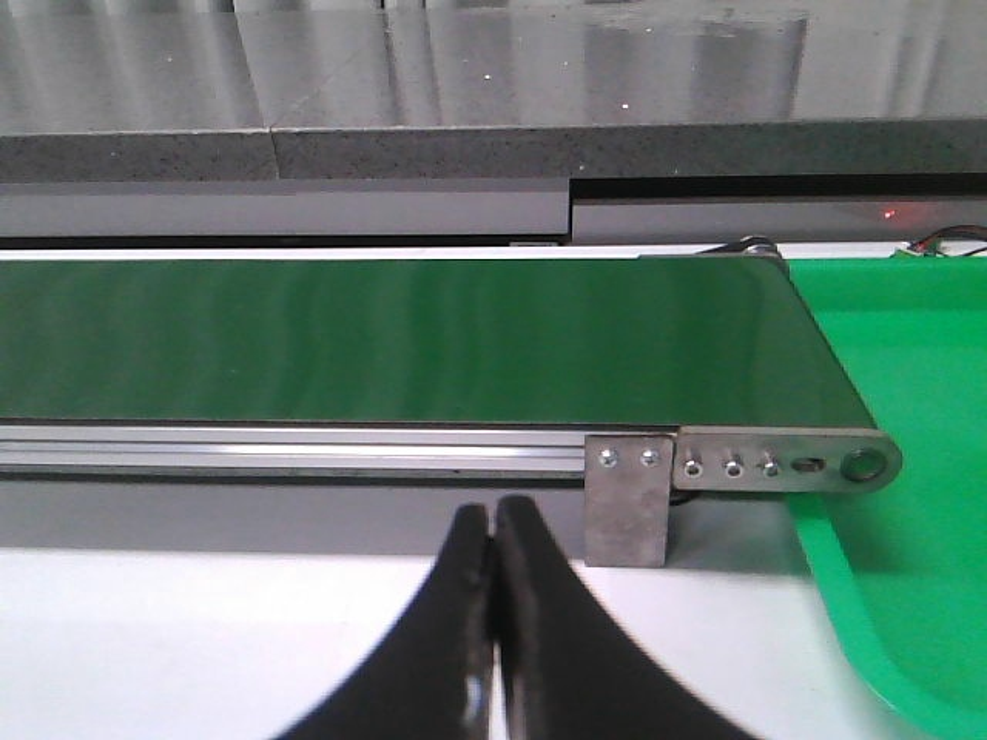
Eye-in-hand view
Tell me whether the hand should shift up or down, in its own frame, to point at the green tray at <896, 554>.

down

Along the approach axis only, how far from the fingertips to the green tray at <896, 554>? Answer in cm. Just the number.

17.1

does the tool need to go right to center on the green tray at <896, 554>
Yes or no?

Yes.

